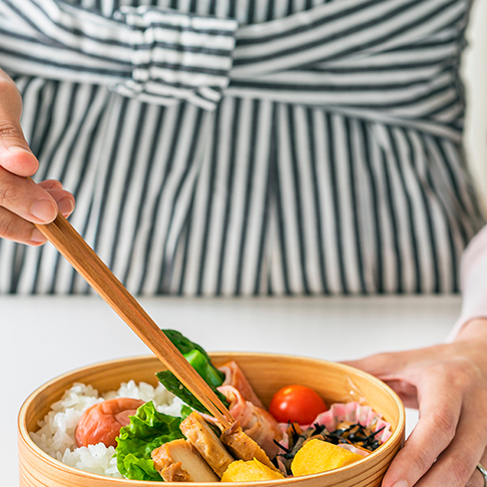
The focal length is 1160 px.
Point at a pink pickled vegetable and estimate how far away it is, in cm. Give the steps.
Location: (105, 421)
Edges: (77, 440), (138, 399)
Apparent size = √((138 - 77)² + (440 - 399)²) = 73 px
True size ≈ 3.2 cm
Depth = focal length × true size / apparent size = 1160 × 3.2 / 73 = 50.8 cm
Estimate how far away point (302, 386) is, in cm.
55.3
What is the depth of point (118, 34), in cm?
70.0
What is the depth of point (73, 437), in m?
0.503
